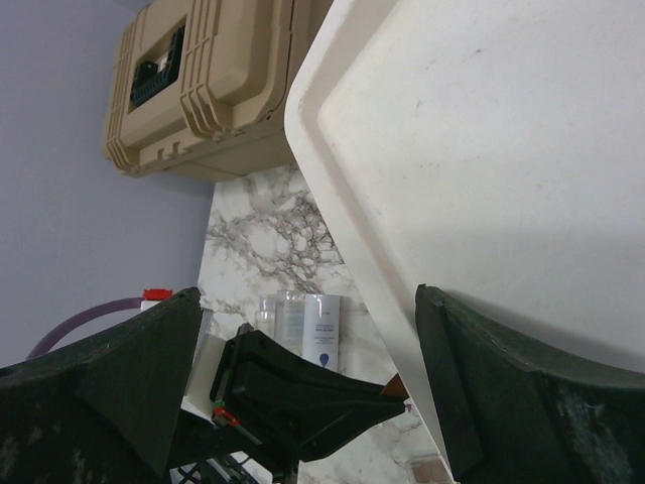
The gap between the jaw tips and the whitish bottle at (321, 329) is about 0.338 m.
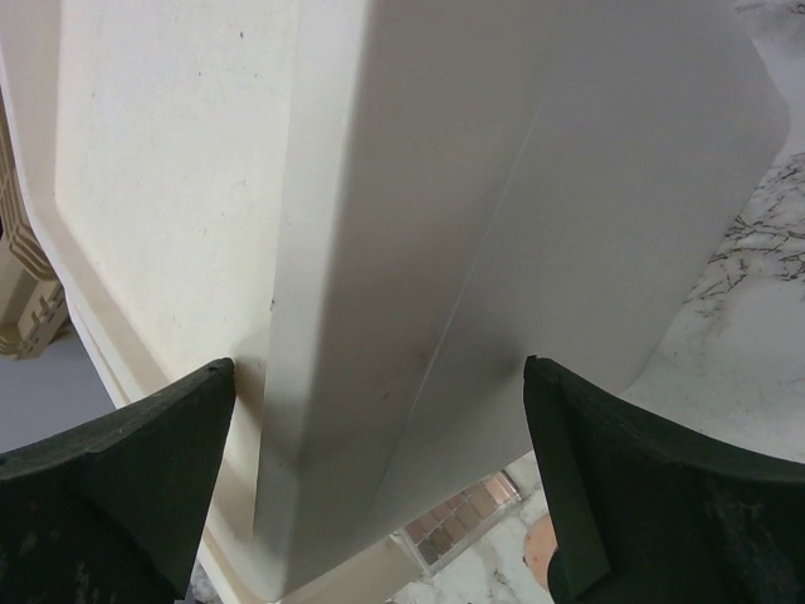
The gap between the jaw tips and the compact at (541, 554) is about 0.261 m.
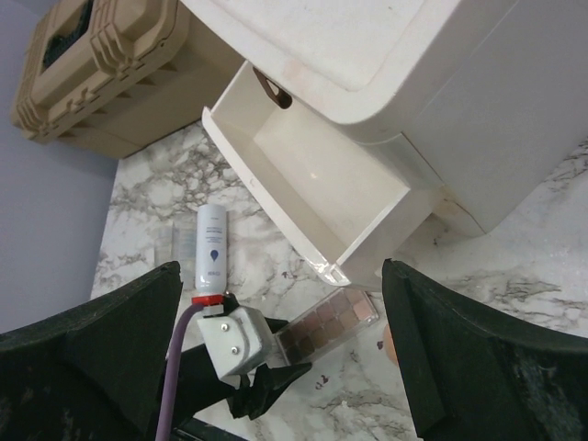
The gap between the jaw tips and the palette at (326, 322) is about 0.285 m.
